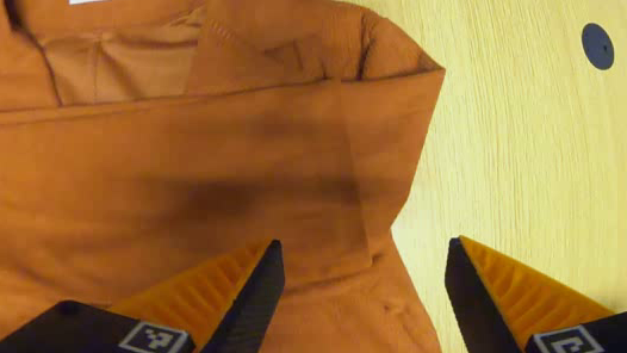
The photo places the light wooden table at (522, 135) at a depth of 28 centimetres.
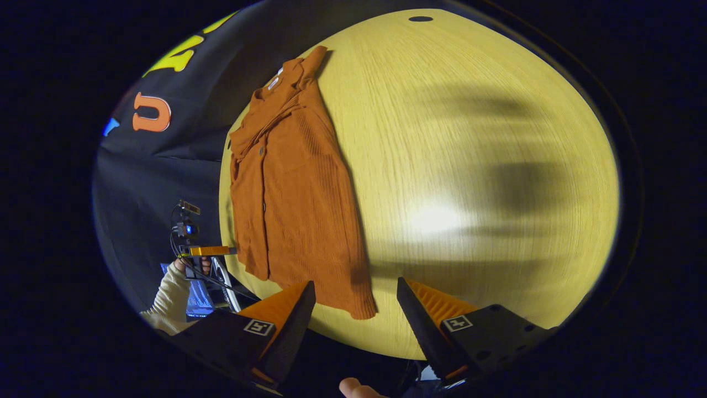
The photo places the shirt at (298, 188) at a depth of 24 centimetres.
